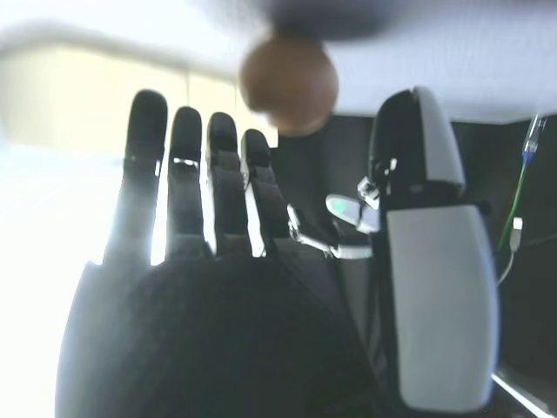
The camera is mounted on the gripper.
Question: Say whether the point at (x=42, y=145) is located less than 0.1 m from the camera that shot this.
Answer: No.

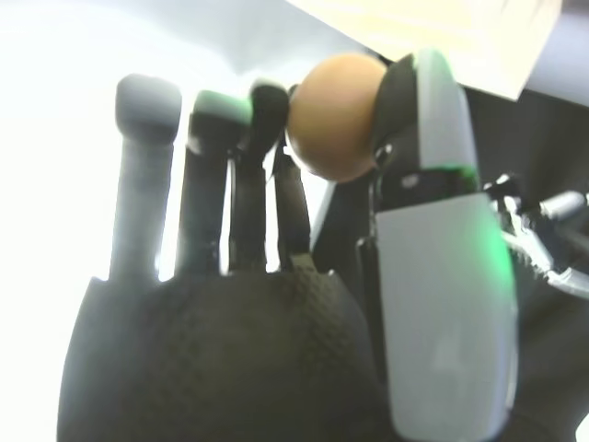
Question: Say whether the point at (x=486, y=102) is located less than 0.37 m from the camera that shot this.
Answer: No.

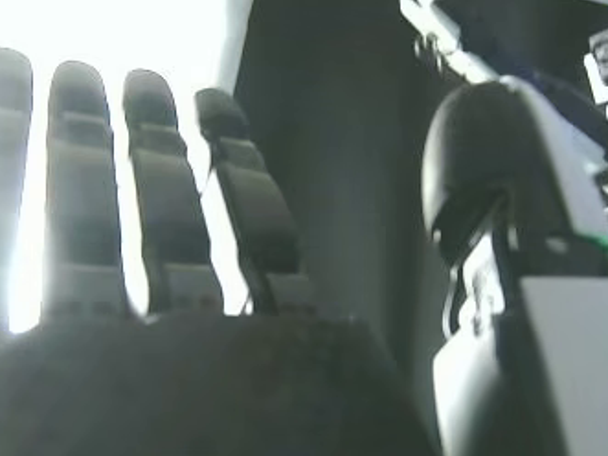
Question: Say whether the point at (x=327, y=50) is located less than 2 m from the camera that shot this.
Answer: Yes.

